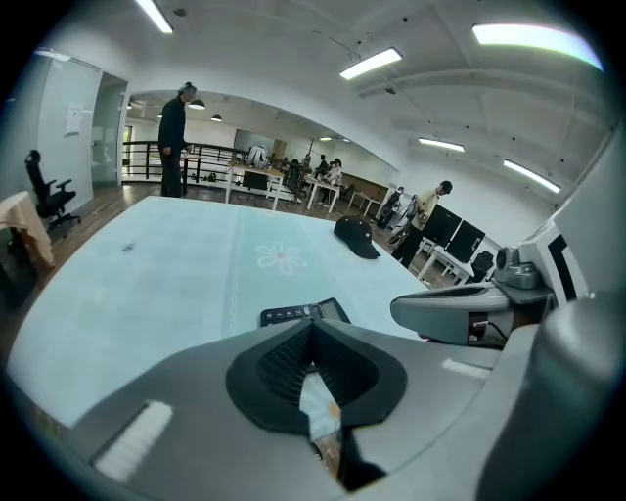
Which is the more distant of pixel (361, 167) and the calculator located at (303, 313)?
pixel (361, 167)
